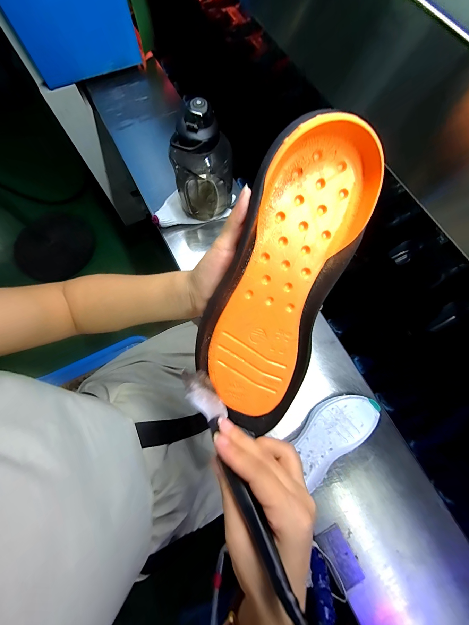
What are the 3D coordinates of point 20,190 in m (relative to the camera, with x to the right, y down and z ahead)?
(-1.090, -0.620, 1.230)

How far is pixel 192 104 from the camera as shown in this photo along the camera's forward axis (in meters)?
0.404

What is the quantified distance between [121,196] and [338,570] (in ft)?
4.368

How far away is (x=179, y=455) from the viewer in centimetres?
34.8

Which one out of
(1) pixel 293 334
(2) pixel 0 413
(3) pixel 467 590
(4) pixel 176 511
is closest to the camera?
(2) pixel 0 413

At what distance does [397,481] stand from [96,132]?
1.270 meters

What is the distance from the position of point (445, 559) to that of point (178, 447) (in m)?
0.485

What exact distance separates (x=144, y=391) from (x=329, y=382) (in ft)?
1.153

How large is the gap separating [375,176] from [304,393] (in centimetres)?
41.8

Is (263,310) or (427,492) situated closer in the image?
(263,310)

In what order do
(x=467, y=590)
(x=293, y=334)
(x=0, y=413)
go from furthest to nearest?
(x=467, y=590) > (x=293, y=334) > (x=0, y=413)

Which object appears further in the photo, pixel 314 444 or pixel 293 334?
pixel 314 444

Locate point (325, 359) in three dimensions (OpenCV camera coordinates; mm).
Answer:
(189, 97, 501)

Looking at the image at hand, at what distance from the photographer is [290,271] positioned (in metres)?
0.221

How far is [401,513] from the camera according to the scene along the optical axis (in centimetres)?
42.5

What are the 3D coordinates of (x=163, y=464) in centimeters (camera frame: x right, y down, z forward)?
(-9.5, 20.5, 32.6)

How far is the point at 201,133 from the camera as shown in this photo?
419 mm

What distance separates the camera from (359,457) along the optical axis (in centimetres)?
45.4

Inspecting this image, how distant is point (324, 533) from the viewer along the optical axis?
0.420 m

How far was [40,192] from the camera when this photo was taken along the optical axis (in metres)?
1.266

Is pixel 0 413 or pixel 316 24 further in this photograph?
pixel 316 24

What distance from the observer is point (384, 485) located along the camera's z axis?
1.438ft

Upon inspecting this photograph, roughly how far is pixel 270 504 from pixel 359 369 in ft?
1.518
